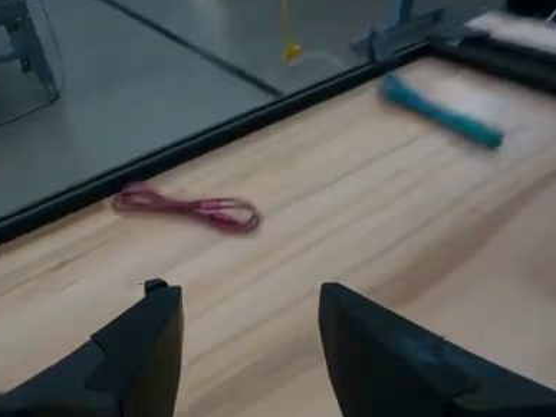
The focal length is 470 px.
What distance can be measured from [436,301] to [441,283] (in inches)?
0.71

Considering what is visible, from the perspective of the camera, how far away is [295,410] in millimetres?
294

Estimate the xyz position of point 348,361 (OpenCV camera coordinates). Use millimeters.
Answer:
(13, 29, 89)

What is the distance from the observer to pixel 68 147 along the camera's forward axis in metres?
2.16

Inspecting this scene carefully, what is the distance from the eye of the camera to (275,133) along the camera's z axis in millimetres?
545

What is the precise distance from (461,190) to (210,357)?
0.28 meters

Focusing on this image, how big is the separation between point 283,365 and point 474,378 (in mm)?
267

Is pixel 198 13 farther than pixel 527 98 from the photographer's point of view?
Yes

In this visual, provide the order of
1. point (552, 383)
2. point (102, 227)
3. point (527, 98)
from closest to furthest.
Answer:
point (552, 383) < point (102, 227) < point (527, 98)

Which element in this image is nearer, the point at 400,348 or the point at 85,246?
the point at 400,348

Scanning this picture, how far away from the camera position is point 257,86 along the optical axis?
8.217 feet

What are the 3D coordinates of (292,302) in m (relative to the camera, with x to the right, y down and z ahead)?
(0.010, 0.072, 0.359)

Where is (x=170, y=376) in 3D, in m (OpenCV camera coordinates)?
(-0.021, 0.032, 0.085)

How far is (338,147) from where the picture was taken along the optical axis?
1.700 feet

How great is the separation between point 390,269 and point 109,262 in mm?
237

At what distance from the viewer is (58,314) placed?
35.4 centimetres

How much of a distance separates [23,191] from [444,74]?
1.83m

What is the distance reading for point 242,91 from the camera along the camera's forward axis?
2485 millimetres

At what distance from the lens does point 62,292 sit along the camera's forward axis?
37.1 centimetres

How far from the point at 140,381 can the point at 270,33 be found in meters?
3.21

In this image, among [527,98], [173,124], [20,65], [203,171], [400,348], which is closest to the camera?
[400,348]

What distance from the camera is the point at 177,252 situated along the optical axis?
15.89 inches

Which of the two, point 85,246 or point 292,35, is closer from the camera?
point 85,246
